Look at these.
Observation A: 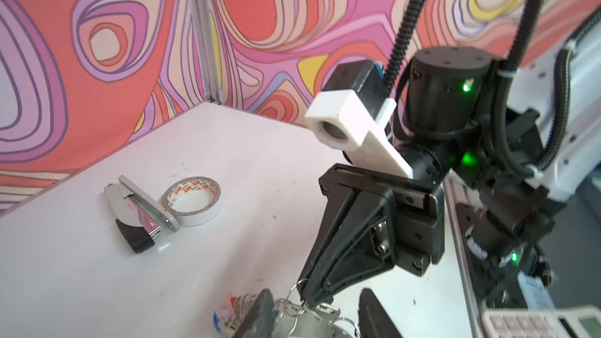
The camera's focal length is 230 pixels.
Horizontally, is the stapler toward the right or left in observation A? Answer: left
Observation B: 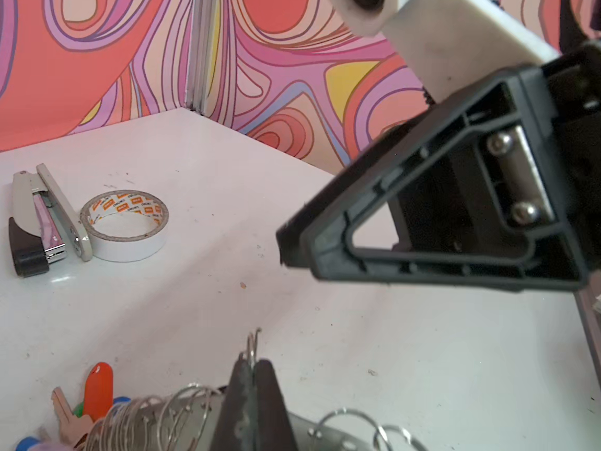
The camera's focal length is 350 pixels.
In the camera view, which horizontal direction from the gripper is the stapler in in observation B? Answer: left
